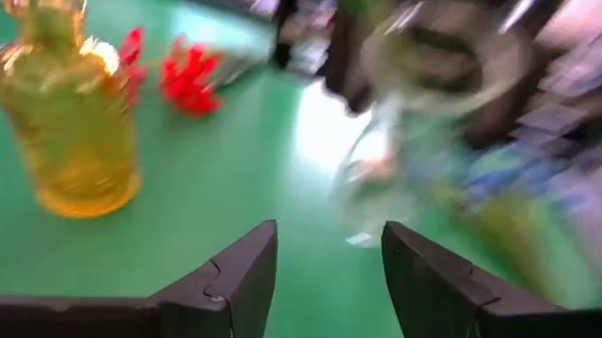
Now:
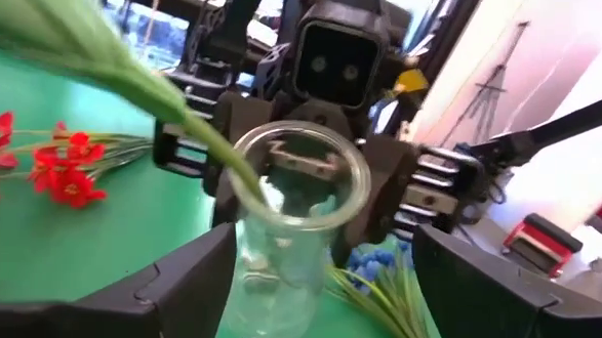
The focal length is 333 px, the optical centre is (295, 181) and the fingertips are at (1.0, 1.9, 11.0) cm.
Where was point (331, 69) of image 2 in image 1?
out of view
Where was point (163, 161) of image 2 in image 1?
[282, 62]
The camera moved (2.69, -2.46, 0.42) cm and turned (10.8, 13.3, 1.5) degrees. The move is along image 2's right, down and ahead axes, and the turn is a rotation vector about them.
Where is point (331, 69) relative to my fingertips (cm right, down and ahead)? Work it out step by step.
In image 1: out of view, so can't triangulate
Depth ≈ 18.4 cm
Right of the camera = (x − centre x) × depth / focal length = (331 − 295) × 18.4 / 333 = 2.0 cm
Down from the camera = (y − centre y) × depth / focal length = (69 − 181) × 18.4 / 333 = -6.2 cm
Offset = (right, down, depth) − fingertips = (2.0, -6.2, 18.4) − (1.0, 1.9, 11.0) = (1.0, -8.1, 7.4) cm
Between the fingers? no
